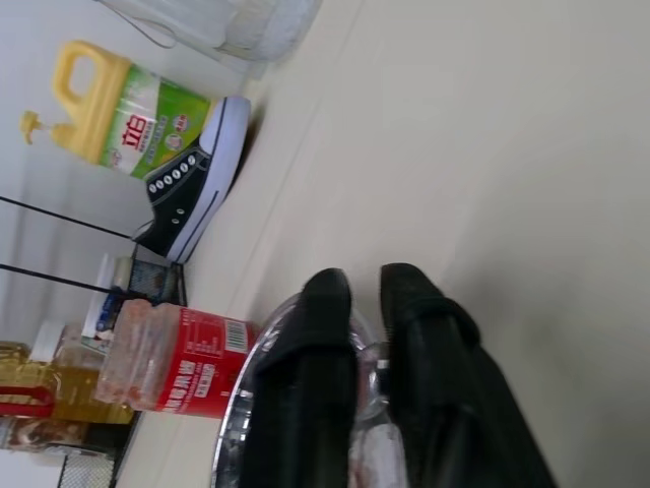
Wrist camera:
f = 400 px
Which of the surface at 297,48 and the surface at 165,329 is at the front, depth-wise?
surface at 165,329
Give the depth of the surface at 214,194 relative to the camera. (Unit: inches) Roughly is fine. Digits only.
18
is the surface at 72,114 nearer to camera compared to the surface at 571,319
No.
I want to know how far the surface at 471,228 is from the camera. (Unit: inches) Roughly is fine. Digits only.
5
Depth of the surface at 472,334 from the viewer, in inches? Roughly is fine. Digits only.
3
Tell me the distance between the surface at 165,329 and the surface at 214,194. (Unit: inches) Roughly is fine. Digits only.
11
